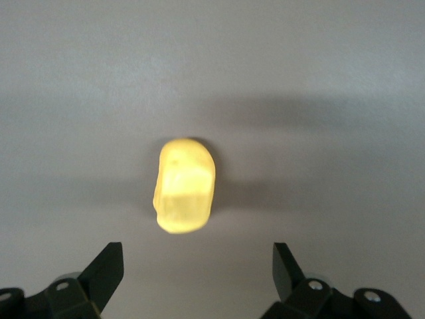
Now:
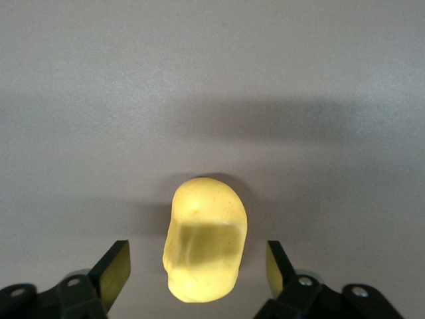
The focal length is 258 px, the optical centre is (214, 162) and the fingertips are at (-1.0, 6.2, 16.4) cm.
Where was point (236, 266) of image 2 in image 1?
[208, 204]
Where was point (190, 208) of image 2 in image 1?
[173, 159]
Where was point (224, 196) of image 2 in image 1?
[196, 150]
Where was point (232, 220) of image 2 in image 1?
[203, 168]
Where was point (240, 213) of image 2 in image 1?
[209, 163]
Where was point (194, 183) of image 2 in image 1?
[174, 141]
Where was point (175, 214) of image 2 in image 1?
[162, 165]
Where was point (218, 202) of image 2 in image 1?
[192, 153]
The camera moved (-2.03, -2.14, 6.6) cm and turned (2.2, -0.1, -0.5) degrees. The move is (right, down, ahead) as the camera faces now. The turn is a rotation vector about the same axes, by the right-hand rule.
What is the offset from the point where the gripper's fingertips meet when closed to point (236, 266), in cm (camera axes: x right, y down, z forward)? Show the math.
Match in image 1: (208, 204)
Lens distortion: small
Corrected for the turn = (208, 204) rotated by (-2.2, 0.1, 0.5) degrees = (208, 214)
Parallax in y = 214 - 266 = -52 px
Pixels from centre = 214 - 162 = 52 px
Depth = (focal length * move down - pixels from centre * move ahead) / parallax = (258 * (-2.14) - 52 * 6.6) / (-52) = (-552.12 - 343.2) / (-52) = -895.32 / (-52) = 17.2 cm
Right of the camera = (x - centre x) * depth / focal length = (236 - 214) * 17.2 / 258 = 1.5 cm
Down from the camera = (y - centre y) * depth / focal length = (266 - 162) * 17.2 / 258 = 6.9 cm
From the fingertips = (right, down, depth) - fingertips = (1.5, 6.9, 17.2) - (-1.0, 6.2, 16.4) = (2.5, 0.7, 0.8) cm
Would the fingertips close on that exact spot? maybe
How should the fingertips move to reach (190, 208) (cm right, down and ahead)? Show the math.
Match in image 1: (173, 159)
Lens distortion: small
Corrected for the turn = (173, 159) rotated by (-2.2, 0.1, 0.5) degrees = (173, 169)
Parallax in y = 169 - 208 = -39 px
Pixels from centre = 169 - 162 = 7 px
Depth = (focal length * move down - pixels from centre * move ahead) / parallax = (258 * (-2.14) - 7 * 6.6) / (-39) = (-552.12 - 46.2) / (-39) = -598.32 / (-39) = 15.3 cm
Right of the camera = (x - centre x) * depth / focal length = (190 - 214) * 15.3 / 258 = -1.4 cm
Down from the camera = (y - centre y) * depth / focal length = (208 - 162) * 15.3 / 258 = 2.7 cm
From the fingertips = (right, down, depth) - fingertips = (-1.4, 2.7, 15.3) - (-1.0, 6.2, 16.4) = (-0.4, -3.5, -1.1) cm
Would the fingertips close on that exact spot? no
